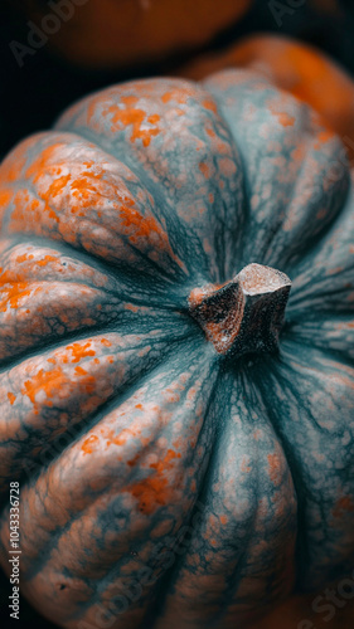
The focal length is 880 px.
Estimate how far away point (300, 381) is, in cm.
36.4
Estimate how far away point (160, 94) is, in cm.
38.9
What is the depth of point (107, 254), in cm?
35.1
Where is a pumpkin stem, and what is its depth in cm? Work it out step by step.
Location: (243, 310)
Opposite edges: (202, 328), (290, 287)
Apparent size = sqrt((290 - 202)^2 + (328 - 287)^2) = 97 px
True size ≈ 3.8 cm
Distance = focal length * true size / apparent size = 880 * 3.8 / 97 = 34.5 cm
